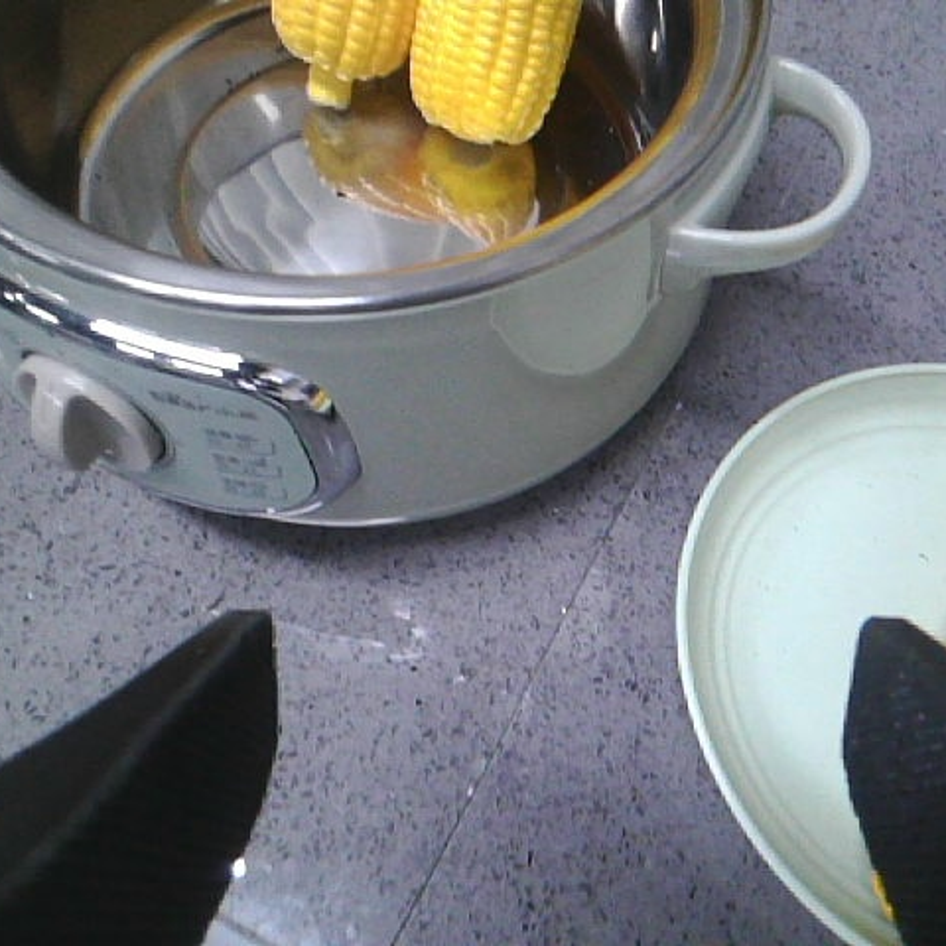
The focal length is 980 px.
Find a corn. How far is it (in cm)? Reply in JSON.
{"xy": [485, 58], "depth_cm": 30.3}
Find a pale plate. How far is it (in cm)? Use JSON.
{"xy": [862, 503], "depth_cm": 34.2}
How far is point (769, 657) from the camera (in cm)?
31.4
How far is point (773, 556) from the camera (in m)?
0.329
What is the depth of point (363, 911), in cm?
27.9
